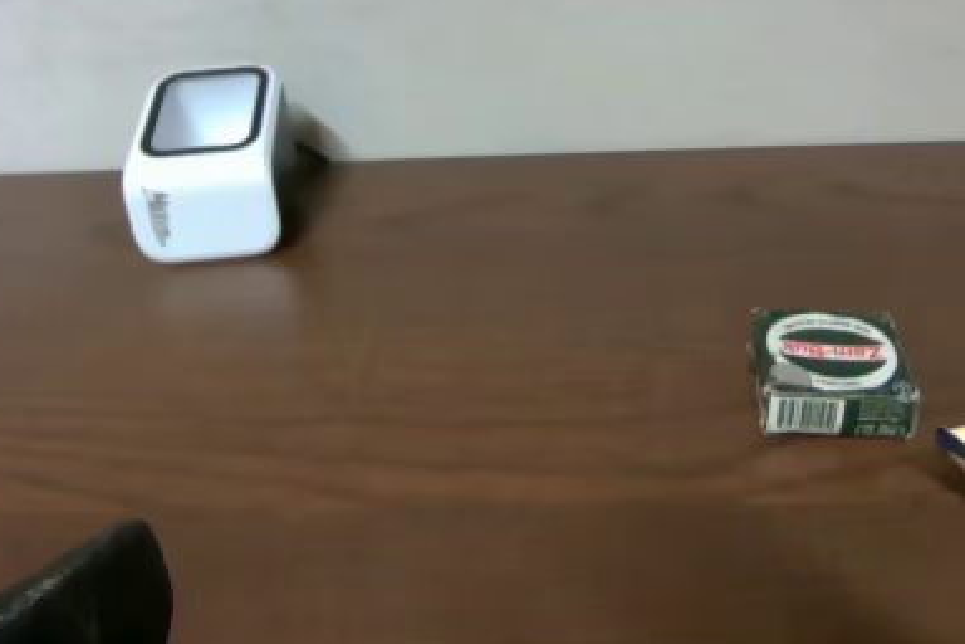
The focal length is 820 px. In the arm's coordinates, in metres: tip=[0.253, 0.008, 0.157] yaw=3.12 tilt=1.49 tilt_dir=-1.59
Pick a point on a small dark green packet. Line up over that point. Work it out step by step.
Small dark green packet: at (835, 388)
Going straight down, the gripper lands: below the picture
Error right in the picture ≈ 0.111 m
Error up in the picture ≈ 0.206 m
Picture right, in the arm's axes = (cos(yaw), sin(yaw)) = (cos(3.12), sin(3.12)) = (-1.000, 0.022)
Picture up, in the arm's axes = (-sin(yaw), cos(yaw)) = (-0.022, -1.000)
Move = error right × picture right + error up × picture up = 0.111 × (-1.000, 0.022) + 0.206 × (-0.022, -1.000) = (-0.116, -0.204) m
New position = tip + move = (0.253, 0.008) + (-0.116, -0.204) = (0.137, -0.196) m
Distance to move = √((-0.116)² + (-0.204)²) = 0.235 m
Lined up before moving (within 0.02 m)? 0.235 ≥ 0.02, so no
